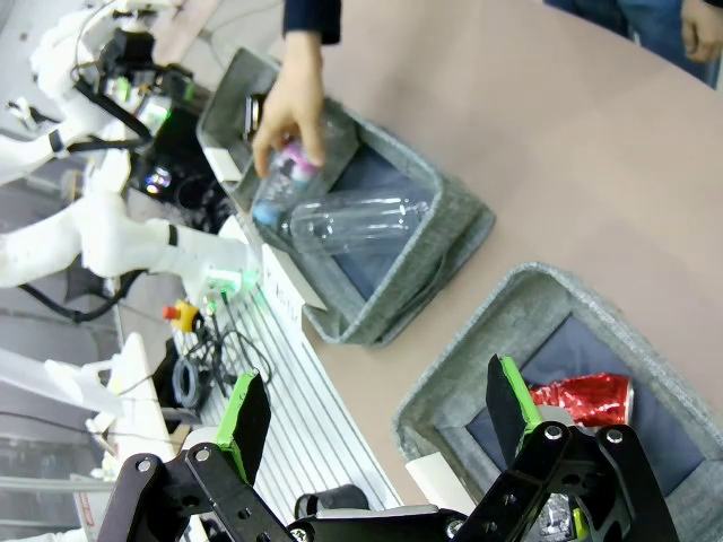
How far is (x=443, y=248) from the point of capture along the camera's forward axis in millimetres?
426

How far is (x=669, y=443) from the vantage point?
0.28 meters

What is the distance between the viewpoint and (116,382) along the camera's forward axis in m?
1.07

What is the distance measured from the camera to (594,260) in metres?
0.37

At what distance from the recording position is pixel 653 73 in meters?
0.34

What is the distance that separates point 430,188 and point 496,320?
0.20 m

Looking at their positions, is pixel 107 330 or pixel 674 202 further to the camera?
pixel 107 330

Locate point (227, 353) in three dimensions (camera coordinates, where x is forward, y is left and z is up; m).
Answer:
(0.937, 0.319, -0.178)

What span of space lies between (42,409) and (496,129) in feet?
10.78

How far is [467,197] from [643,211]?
0.615 feet

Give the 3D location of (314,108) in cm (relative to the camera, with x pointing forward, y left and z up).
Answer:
(41.5, 5.0, 18.3)

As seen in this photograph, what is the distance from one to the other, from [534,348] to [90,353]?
355.4 cm

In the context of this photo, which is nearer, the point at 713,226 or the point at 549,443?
the point at 549,443

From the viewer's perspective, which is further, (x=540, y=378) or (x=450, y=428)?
(x=450, y=428)

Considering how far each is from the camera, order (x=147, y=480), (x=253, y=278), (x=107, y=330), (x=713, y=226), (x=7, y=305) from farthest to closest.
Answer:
(x=107, y=330), (x=7, y=305), (x=253, y=278), (x=713, y=226), (x=147, y=480)

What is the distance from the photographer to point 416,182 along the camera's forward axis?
52.8 centimetres

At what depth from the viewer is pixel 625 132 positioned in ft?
1.19

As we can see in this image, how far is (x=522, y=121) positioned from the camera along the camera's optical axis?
17.63 inches

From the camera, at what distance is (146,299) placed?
258.6 cm

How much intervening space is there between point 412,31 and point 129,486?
708mm

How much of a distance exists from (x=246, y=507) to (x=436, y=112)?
1.802 ft

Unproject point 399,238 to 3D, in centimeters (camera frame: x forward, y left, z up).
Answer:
(52.6, -4.8, 5.2)

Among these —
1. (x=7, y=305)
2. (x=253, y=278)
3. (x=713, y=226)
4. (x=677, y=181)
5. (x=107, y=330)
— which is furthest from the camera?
(x=107, y=330)
